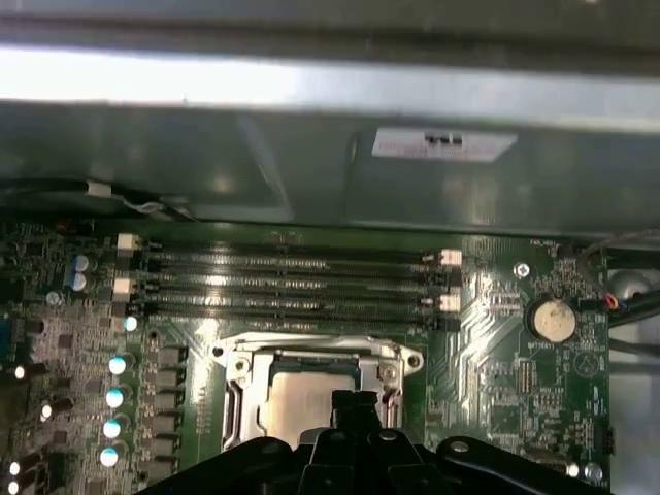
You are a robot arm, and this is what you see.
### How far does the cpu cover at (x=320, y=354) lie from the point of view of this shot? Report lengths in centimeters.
19.4 cm

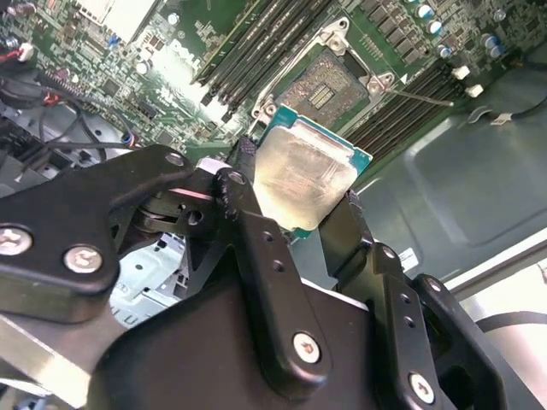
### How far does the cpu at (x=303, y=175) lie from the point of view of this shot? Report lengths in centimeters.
14.1 cm

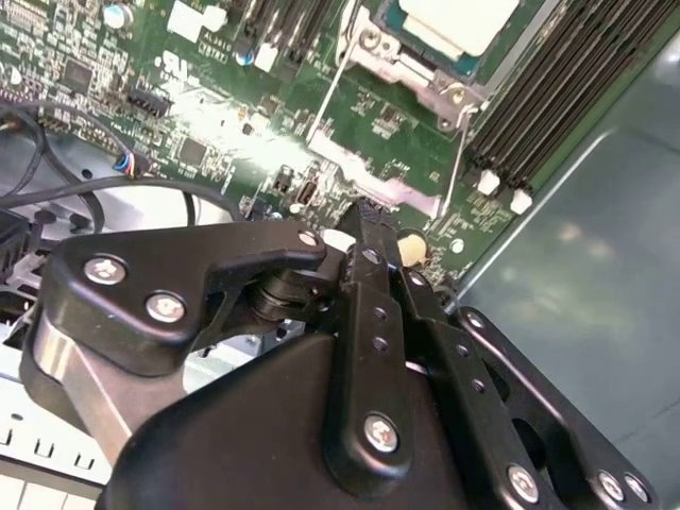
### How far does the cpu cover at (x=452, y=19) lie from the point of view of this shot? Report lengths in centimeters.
17.1 cm

